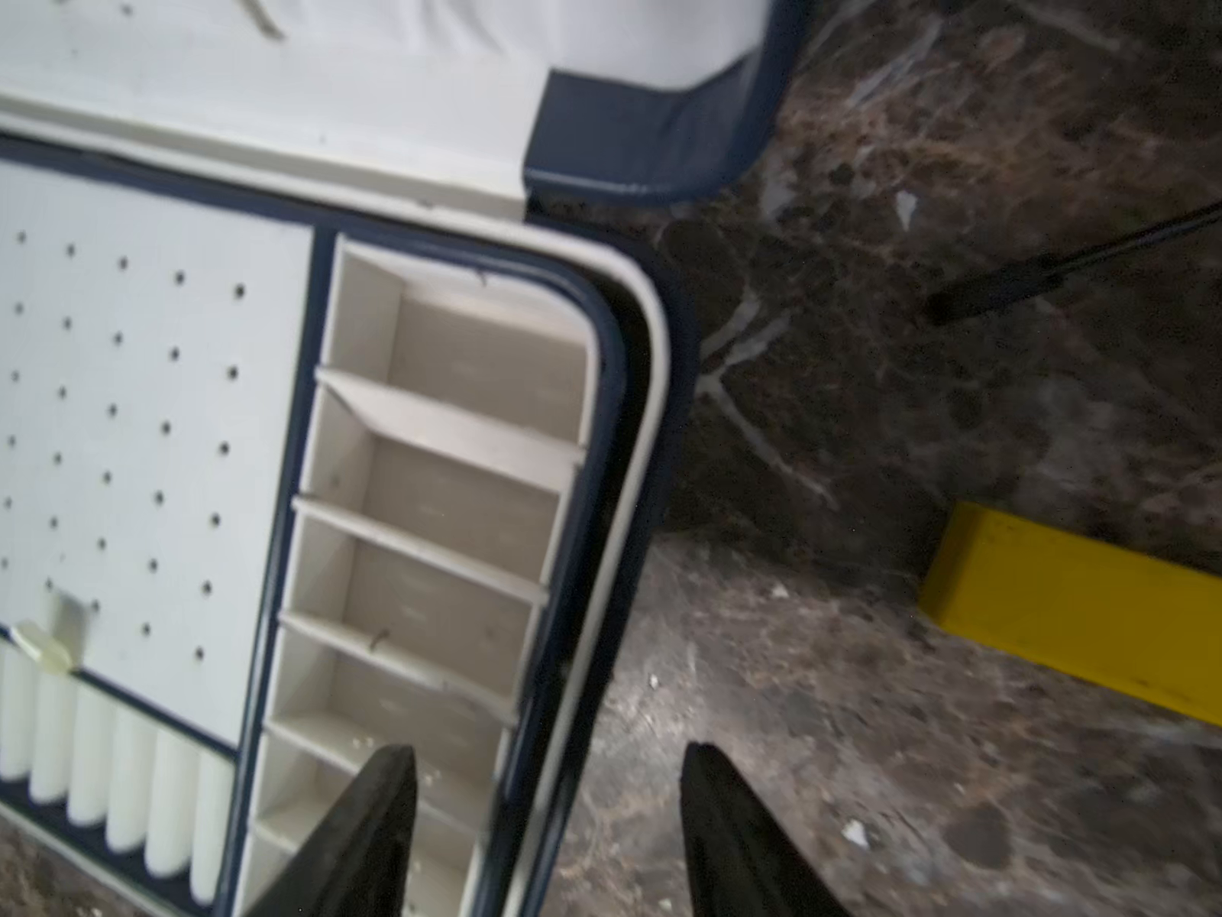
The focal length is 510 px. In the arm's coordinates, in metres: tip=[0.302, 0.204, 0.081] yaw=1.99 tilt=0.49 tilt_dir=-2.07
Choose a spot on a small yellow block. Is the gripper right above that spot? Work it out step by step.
Small yellow block: at (1100, 610)
Where the gripper would land: (546, 761)
Error right in the image ≈ 0.112 m
Error up in the image ≈ 0.022 m
Image right, in the arm's axes = (cos(yaw), sin(yaw)) = (cos(1.99), sin(1.99)) = (-0.407, 0.913)
Image up, in the arm's axes = (-sin(yaw), cos(yaw)) = (-0.913, -0.407)
Move = error right · image right + error up · image up = 0.112 · (-0.407, 0.913) + 0.022 · (-0.913, -0.407) = (-0.066, 0.093) m
Goal = tip + move = (0.302, 0.204) + (-0.066, 0.093) = (0.236, 0.297) m
Length of the move = √((-0.066)² + 0.093²) = 0.114 m
Lined up (within 0.02 m)? 0.114 ≥ 0.02, so no
